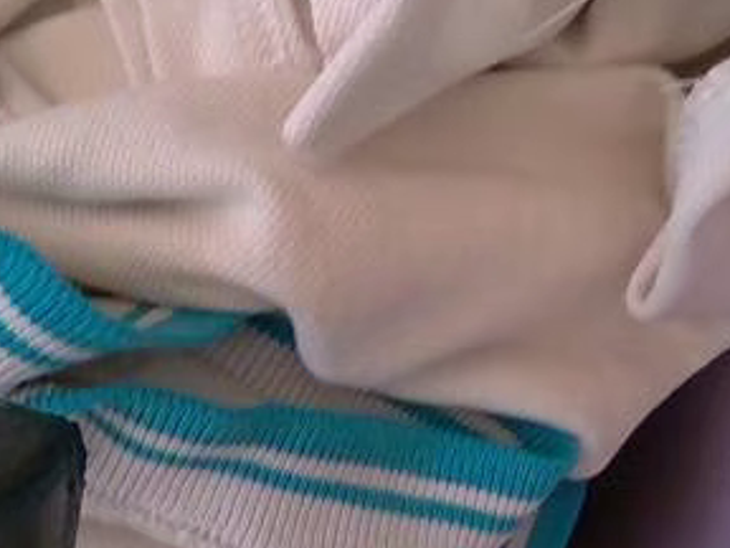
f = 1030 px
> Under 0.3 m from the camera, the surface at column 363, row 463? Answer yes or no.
Yes
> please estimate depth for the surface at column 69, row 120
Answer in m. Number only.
0.133
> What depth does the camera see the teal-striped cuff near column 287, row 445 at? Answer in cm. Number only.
13.5
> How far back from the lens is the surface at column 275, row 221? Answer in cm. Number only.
12.5
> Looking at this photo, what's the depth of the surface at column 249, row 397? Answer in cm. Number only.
14.0
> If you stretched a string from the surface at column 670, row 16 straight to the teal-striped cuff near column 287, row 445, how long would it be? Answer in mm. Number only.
76
